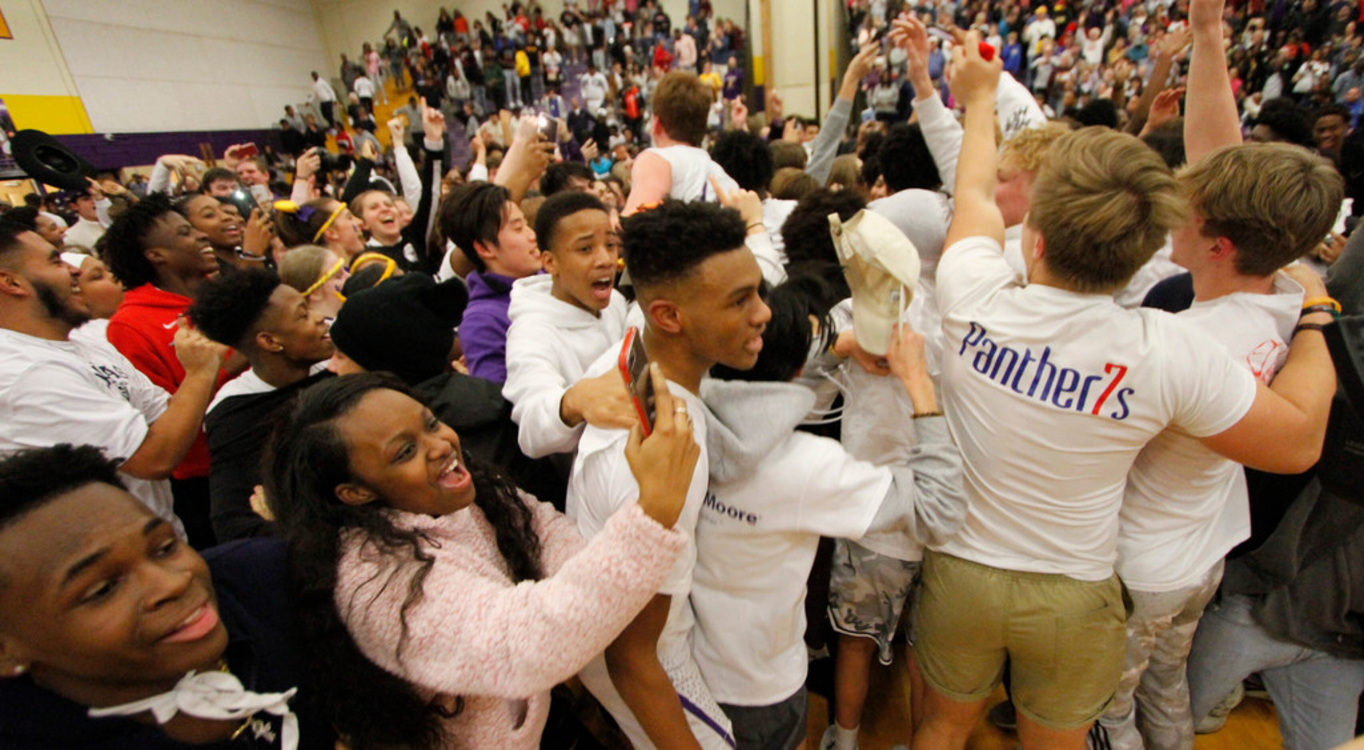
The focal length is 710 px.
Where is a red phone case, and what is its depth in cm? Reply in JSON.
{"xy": [629, 382], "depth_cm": 100.3}
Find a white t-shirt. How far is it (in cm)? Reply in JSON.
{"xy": [1063, 409], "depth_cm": 115.6}
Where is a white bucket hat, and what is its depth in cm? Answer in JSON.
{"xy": [876, 274], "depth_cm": 115.5}
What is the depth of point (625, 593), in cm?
93.1
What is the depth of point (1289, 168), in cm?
116.9
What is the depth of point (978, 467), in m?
1.28
